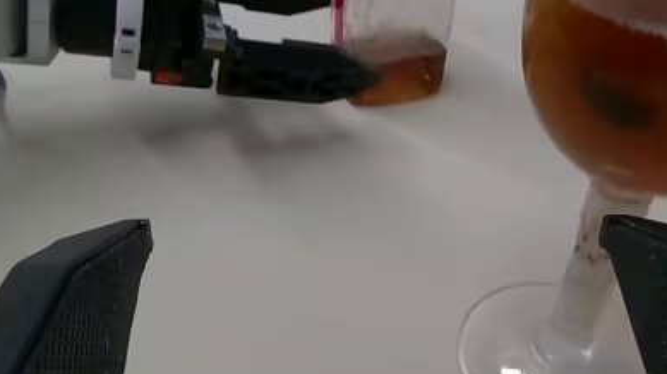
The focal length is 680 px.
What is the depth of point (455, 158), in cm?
32.2
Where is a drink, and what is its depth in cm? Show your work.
Location: (408, 60)
Edge pixels: (395, 32), (400, 101)
Size in pixels = sqrt((400 - 395)^2 + (101 - 32)^2) = 69 px
True size: about 3.7 cm
Depth = focal length * true size / size in pixels = 680 * 3.7 / 69 = 36.5 cm
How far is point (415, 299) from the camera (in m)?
0.253
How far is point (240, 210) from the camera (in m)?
0.293
